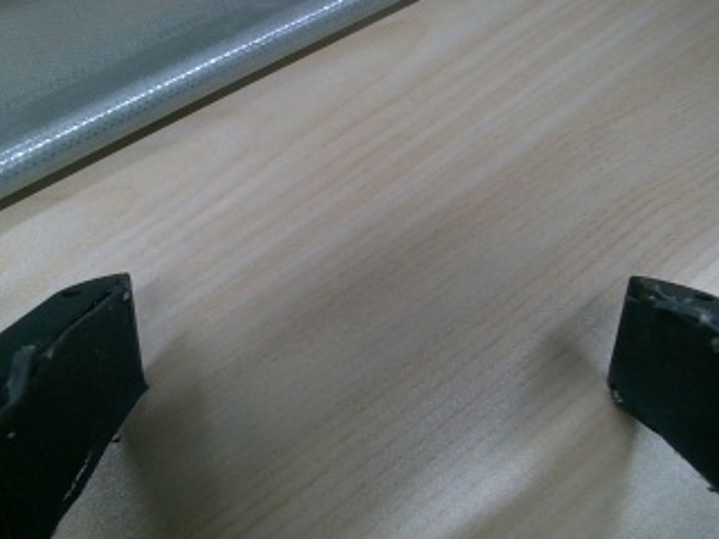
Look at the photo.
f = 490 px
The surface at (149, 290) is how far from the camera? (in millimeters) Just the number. 107
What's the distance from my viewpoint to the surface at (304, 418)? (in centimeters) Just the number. 9.7
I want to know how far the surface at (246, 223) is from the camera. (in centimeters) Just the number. 11.6
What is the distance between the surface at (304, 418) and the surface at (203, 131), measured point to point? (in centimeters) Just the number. 7.9
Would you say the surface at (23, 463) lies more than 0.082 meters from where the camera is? no
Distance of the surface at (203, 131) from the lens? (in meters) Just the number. 0.127
